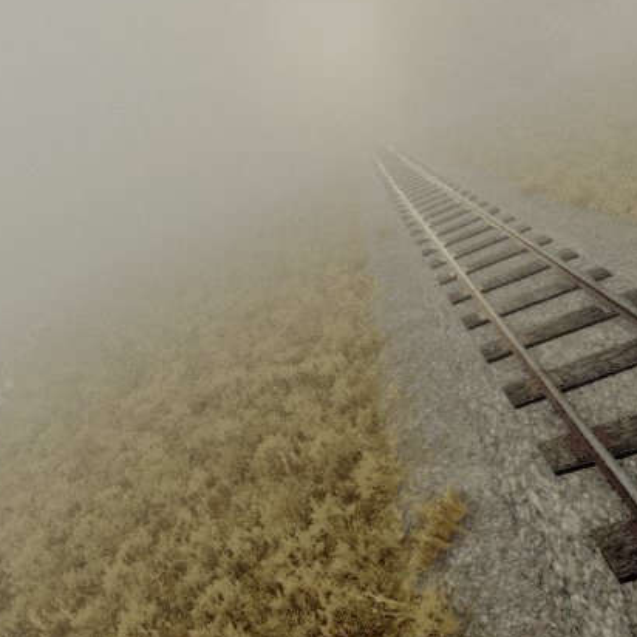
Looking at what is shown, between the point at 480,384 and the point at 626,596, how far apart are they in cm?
340

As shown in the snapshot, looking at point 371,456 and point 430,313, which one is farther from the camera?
point 430,313

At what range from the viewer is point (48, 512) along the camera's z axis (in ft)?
33.0

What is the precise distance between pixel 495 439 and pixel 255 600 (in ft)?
11.1

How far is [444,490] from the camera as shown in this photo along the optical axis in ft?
19.4

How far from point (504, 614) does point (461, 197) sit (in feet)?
45.0

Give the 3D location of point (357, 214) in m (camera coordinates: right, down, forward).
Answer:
(1.96, -5.21, 23.90)

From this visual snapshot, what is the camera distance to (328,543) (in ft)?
22.2

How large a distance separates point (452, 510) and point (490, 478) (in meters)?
0.66

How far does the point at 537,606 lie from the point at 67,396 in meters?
15.7

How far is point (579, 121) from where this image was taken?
21.1 m

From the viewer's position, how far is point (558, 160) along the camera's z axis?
16860 millimetres

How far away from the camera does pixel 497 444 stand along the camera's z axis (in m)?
6.05

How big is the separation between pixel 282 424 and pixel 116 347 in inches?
500

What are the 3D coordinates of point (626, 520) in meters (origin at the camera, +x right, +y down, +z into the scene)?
(2.66, 1.71, 4.41)

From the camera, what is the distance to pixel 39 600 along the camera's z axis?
24.8 feet

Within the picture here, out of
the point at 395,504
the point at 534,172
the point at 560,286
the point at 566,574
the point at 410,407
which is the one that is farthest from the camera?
the point at 534,172

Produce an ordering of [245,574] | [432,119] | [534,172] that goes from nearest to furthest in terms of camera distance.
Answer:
1. [245,574]
2. [534,172]
3. [432,119]

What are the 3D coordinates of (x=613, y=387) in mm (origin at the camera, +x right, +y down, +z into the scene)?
(3490, 786, 5912)

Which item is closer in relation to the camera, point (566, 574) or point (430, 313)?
point (566, 574)

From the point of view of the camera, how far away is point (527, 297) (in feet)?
28.1
